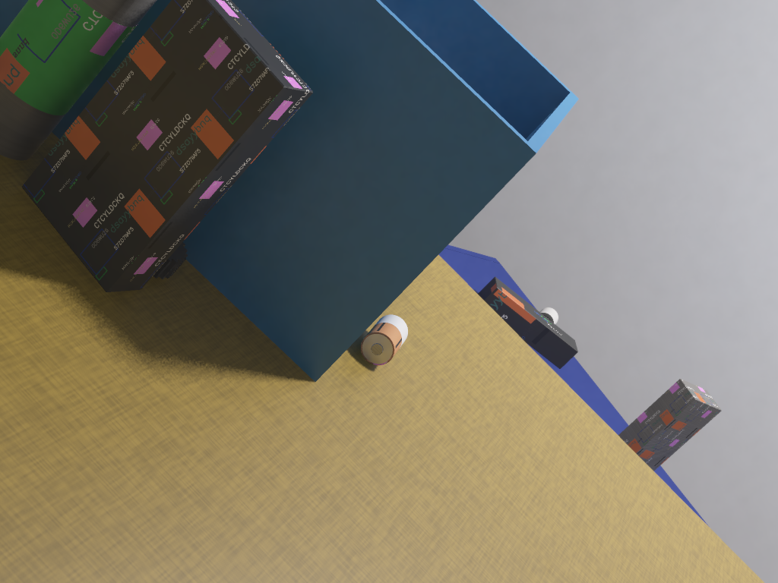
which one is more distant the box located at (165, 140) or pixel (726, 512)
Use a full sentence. Seen from the camera, of the box located at (165, 140) and pixel (726, 512) the further one is pixel (726, 512).
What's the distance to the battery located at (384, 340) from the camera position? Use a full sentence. The range from the camera to the battery located at (384, 340) is 103.8cm.
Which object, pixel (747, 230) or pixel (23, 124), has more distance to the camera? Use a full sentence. For pixel (747, 230) versus pixel (23, 124), the deeper object is pixel (747, 230).
